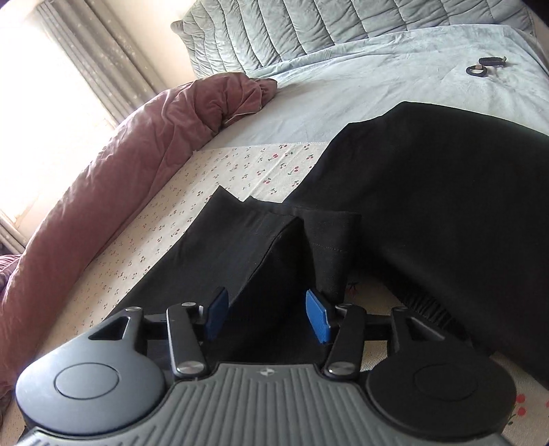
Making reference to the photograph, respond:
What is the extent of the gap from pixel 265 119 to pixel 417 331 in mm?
559

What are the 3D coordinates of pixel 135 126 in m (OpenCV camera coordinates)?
(-0.375, -0.310, 0.611)

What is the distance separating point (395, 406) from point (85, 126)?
2569 millimetres

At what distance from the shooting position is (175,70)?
1.78 m

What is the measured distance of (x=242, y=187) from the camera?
375 mm

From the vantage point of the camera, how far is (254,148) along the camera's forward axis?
45.0 centimetres

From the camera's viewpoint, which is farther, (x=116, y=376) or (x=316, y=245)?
(x=316, y=245)

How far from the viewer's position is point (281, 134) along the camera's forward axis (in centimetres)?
43.6

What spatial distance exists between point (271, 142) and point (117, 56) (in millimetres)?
2308

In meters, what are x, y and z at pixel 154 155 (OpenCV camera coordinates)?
(-0.296, -0.210, 0.602)

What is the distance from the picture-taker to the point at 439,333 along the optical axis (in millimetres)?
67

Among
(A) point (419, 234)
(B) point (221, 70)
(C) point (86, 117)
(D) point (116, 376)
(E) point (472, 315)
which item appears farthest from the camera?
(C) point (86, 117)

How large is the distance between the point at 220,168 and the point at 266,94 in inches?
13.08

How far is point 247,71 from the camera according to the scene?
103.6cm

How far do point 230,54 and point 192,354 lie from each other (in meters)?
1.34

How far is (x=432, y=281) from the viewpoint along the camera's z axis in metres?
0.11

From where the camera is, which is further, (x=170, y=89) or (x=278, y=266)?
(x=170, y=89)

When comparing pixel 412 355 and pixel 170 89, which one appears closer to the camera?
pixel 412 355

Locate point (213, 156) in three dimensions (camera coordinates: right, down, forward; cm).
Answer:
(-12.1, -17.5, 54.1)

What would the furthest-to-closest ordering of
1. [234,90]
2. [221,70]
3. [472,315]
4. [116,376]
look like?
1. [221,70]
2. [234,90]
3. [472,315]
4. [116,376]

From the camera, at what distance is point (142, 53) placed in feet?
5.71

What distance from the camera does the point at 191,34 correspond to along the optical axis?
1.13m

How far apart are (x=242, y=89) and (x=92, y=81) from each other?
193.5cm
